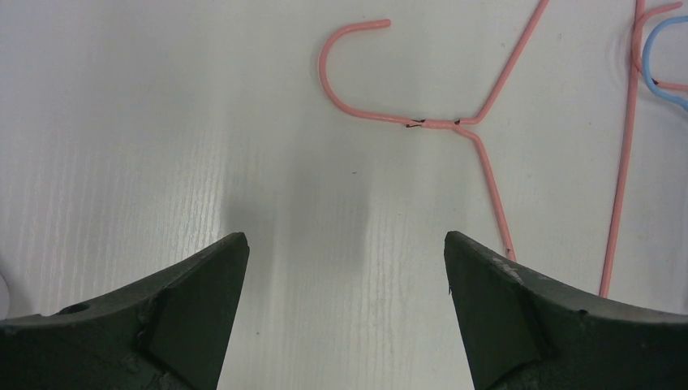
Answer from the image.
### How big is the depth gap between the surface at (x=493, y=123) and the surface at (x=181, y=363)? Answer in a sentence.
My estimate is 5.3 inches.

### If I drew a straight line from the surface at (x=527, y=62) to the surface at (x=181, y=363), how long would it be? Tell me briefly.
9.7 inches or so.

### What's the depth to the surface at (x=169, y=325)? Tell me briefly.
3.3 inches from the camera.

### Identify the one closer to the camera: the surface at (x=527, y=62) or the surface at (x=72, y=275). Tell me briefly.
the surface at (x=72, y=275)

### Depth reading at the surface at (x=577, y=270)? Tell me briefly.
9.4 inches from the camera.

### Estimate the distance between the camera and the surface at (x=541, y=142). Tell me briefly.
9.1 inches.

